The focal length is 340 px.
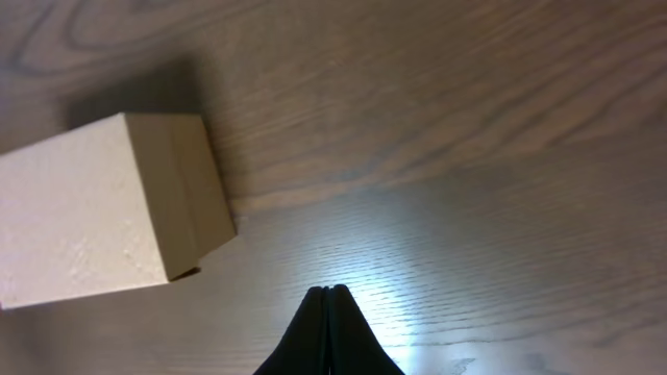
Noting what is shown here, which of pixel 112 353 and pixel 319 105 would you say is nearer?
pixel 319 105

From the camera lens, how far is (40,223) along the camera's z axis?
290 mm

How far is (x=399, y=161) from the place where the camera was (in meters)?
0.30

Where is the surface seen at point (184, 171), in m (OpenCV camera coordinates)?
(-0.133, -0.013, 0.308)

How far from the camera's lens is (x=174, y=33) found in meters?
0.34

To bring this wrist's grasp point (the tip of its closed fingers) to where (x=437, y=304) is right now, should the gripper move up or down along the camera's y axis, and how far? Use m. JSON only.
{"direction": "down", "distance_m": 0.076}

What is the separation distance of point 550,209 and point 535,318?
98mm

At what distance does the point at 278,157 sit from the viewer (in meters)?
0.33

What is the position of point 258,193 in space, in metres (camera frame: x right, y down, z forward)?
(-0.073, 0.007, 0.346)

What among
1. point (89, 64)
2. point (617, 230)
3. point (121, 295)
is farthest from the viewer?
point (121, 295)

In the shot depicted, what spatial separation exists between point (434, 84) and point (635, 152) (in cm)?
15.9

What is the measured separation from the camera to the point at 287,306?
0.36 m

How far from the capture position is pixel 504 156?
0.916 ft

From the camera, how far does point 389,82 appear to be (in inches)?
11.57

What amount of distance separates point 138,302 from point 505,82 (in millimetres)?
466

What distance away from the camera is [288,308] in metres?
0.36

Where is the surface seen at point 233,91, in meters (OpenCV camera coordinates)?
(-0.095, -0.094, 0.334)

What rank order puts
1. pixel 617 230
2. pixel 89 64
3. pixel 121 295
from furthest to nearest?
pixel 121 295
pixel 89 64
pixel 617 230

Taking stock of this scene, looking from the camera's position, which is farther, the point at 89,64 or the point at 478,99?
the point at 89,64

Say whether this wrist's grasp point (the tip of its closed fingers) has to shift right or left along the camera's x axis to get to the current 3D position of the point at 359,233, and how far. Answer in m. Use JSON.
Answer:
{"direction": "right", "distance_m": 0.028}

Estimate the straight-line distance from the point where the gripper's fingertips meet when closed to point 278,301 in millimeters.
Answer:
286

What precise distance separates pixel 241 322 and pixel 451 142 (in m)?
0.29

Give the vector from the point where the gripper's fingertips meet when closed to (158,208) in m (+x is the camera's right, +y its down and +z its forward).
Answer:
(-0.137, -0.017, 0.175)

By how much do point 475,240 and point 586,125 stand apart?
0.12 meters

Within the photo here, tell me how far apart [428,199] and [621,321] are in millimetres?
184

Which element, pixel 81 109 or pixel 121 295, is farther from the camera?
pixel 121 295

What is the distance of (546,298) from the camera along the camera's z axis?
0.29m
